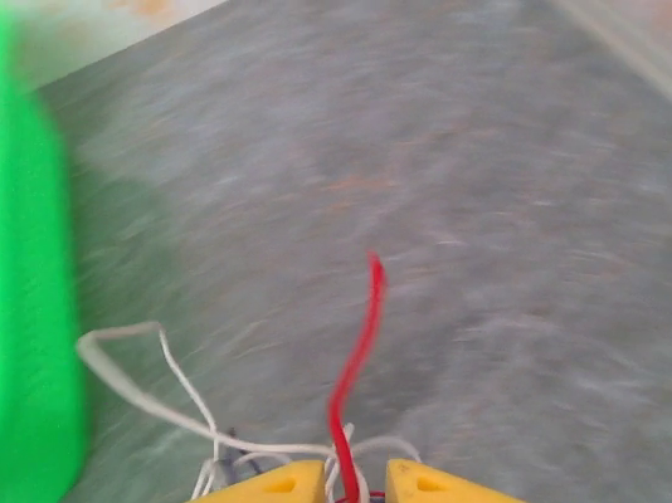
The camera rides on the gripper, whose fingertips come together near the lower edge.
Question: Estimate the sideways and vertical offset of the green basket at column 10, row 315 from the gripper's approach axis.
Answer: 5.6 inches left / 0.8 inches down

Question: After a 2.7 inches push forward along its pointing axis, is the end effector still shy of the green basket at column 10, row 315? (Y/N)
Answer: Y

